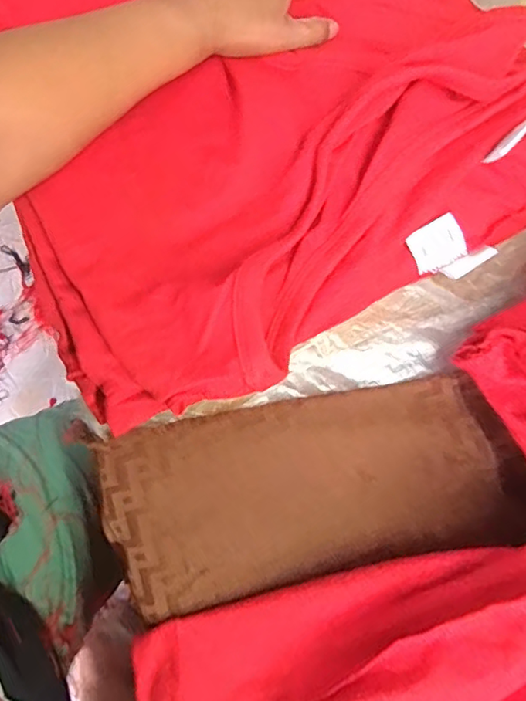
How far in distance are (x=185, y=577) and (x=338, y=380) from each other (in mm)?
143

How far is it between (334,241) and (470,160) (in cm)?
9.8

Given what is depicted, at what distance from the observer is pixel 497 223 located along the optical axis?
35.5 centimetres

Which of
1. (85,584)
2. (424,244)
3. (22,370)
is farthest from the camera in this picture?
(22,370)

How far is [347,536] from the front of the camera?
34.1 cm

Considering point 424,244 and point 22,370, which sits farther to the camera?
point 22,370

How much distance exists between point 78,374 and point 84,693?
2.197 ft

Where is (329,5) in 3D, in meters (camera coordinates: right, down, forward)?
(0.050, -0.257, 0.367)

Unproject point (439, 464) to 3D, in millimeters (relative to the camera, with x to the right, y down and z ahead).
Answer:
(101, 63, 353)

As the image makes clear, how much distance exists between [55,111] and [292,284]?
166 mm

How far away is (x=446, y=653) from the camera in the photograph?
0.288 meters

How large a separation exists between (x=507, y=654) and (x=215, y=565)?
0.140 meters

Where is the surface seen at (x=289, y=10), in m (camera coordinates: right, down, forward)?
(0.020, -0.242, 0.349)

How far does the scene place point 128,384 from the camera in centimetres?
28.8

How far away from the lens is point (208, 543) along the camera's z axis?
32.7cm

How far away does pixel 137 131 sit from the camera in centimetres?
33.6

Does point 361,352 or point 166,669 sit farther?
point 361,352

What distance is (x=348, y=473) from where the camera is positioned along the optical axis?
0.343 meters

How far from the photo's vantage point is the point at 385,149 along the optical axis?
1.047 feet

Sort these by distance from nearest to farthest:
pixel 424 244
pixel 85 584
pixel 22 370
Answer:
pixel 424 244
pixel 85 584
pixel 22 370

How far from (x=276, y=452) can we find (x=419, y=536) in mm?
93

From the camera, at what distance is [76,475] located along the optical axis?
0.474 meters
